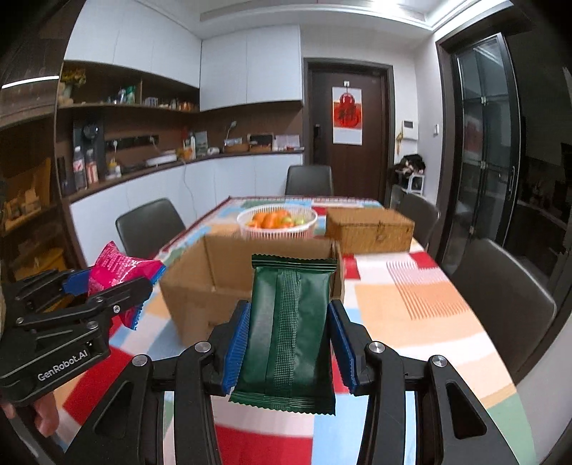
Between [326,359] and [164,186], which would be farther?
[164,186]

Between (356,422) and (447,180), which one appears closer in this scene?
(356,422)

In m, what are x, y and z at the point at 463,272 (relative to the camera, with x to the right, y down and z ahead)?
(0.511, 0.076, 0.494)

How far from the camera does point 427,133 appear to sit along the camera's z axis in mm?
1641

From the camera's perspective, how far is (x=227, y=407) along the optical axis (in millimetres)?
227

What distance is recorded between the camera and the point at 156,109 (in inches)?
51.07

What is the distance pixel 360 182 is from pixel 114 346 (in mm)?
2544

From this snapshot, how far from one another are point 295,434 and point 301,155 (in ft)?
6.51

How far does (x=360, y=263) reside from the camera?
1.840 ft

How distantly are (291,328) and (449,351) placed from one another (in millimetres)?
357

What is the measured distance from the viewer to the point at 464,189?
132.6 cm

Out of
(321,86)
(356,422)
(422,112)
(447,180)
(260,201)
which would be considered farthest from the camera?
(321,86)

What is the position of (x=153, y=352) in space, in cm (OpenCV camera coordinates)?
(-23.6, 18.4, 29.5)

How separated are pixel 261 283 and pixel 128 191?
125.5 centimetres

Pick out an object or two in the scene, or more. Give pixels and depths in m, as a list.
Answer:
- green snack packet (287, 332): 0.102 m

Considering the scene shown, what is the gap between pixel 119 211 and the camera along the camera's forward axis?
0.91 m

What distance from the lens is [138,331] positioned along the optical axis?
333 millimetres

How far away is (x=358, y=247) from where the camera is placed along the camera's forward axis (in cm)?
59.1
